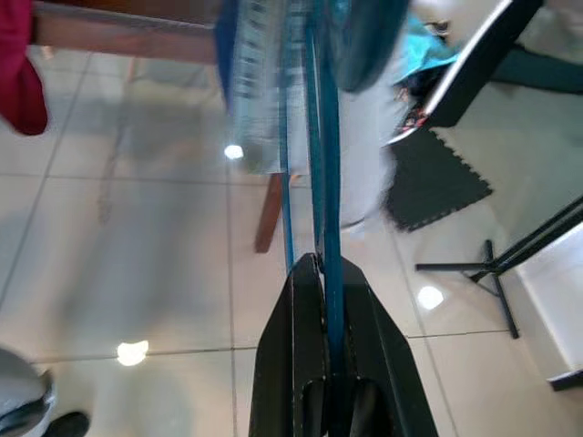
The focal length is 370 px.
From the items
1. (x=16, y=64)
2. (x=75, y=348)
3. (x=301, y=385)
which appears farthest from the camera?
(x=75, y=348)

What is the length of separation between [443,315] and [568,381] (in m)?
0.316

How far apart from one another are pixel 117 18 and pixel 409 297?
0.934 meters

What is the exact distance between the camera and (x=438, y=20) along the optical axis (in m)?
0.830

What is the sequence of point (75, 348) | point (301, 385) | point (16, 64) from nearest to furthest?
point (301, 385), point (16, 64), point (75, 348)

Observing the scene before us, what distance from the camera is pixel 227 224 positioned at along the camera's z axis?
108.7 centimetres

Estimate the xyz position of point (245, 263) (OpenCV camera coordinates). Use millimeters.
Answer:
(-129, 147, 1021)

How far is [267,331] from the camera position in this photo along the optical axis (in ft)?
0.246

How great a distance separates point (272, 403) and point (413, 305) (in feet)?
3.442

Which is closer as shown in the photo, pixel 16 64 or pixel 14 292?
pixel 16 64

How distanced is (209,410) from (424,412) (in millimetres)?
889

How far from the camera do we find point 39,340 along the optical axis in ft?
2.739

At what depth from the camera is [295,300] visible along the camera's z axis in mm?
78

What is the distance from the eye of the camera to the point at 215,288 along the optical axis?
970 mm

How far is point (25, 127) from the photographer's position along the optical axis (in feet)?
2.003

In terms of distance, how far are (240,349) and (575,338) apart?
2.704 ft

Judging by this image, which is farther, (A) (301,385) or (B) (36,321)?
(B) (36,321)

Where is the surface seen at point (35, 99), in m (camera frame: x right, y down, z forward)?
(-0.413, -0.178, 0.592)

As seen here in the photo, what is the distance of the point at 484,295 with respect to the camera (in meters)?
1.075

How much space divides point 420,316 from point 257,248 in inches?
19.22

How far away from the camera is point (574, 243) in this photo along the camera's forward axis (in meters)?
0.919

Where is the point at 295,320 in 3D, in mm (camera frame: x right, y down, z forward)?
(1, 22, 73)

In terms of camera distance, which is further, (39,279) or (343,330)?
(39,279)
